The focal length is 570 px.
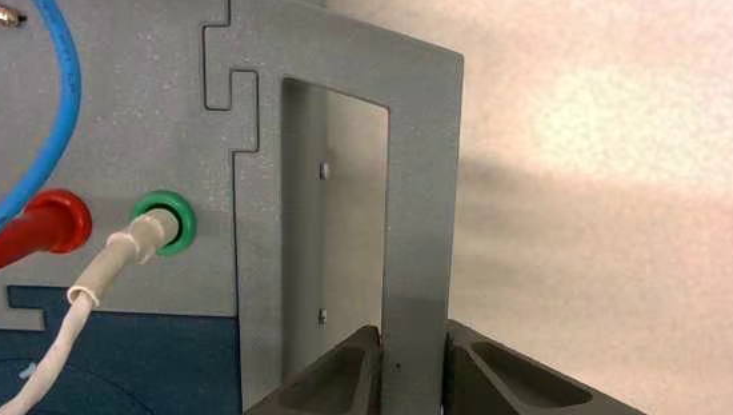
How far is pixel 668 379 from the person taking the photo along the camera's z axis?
0.691ft

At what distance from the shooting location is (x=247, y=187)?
0.386ft

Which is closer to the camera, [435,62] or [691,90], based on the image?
[435,62]

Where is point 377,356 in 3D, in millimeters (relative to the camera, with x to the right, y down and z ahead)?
(2, 30, 114)

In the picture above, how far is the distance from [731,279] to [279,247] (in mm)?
173

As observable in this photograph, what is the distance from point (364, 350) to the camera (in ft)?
0.37

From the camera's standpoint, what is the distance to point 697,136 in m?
0.19

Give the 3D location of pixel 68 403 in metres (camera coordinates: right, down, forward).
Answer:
(-0.070, 0.046, 0.131)

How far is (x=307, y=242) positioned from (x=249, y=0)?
0.05 m

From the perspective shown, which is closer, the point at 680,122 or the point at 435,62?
the point at 435,62

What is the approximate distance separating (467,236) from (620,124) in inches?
2.53

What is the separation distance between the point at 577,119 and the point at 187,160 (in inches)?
5.32

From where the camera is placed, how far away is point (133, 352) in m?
0.13

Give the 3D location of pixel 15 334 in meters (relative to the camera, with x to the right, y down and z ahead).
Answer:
(-0.081, 0.029, 0.129)

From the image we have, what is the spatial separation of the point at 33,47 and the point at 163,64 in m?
0.03

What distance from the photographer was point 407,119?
11.3 centimetres

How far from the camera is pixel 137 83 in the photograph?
0.376 ft

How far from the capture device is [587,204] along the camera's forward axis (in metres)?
0.20

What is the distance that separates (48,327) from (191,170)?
5.1cm

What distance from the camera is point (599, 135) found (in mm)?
196
